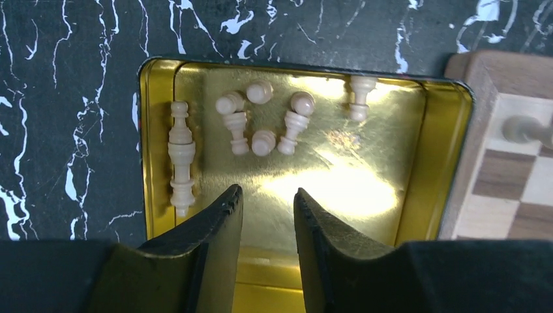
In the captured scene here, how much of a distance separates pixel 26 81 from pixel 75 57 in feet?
0.14

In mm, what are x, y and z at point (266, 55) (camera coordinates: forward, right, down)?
(187, -3, -69)

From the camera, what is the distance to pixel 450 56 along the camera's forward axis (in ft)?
0.59

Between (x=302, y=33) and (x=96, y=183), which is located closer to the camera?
(x=302, y=33)

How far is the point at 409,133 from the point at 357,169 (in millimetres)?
42

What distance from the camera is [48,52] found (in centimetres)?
19.6

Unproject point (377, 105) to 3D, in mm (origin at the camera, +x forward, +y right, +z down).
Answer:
(186, 70, -36)

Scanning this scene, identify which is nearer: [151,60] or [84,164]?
[151,60]

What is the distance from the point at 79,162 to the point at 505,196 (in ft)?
0.98

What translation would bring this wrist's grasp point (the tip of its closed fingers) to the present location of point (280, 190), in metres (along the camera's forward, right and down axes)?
(0.057, 0.009, 0.005)

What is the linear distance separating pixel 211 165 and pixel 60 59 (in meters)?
0.13

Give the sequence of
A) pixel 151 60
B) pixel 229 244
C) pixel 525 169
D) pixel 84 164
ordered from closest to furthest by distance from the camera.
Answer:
pixel 229 244 < pixel 151 60 < pixel 525 169 < pixel 84 164

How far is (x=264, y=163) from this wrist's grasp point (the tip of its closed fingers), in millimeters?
55

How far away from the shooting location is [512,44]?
6.91 inches

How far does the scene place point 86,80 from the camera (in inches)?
7.84

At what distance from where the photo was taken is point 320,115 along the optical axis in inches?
7.49

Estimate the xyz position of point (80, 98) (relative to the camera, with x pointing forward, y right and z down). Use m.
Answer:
(0.203, -0.139, -0.044)

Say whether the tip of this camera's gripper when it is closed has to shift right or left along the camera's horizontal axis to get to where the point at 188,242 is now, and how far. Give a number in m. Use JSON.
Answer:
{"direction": "left", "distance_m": 0.019}

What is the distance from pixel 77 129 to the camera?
20.9 centimetres

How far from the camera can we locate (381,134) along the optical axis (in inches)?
7.51

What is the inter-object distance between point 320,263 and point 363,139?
142 millimetres

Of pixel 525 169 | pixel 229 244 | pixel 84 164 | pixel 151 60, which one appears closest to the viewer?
pixel 229 244

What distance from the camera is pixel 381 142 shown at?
0.630ft

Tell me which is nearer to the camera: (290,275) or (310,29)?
(310,29)

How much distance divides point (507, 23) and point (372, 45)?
0.270 ft

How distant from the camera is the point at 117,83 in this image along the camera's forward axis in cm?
19.9

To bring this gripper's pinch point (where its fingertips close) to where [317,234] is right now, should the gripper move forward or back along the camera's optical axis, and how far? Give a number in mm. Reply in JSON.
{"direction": "back", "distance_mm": 66}
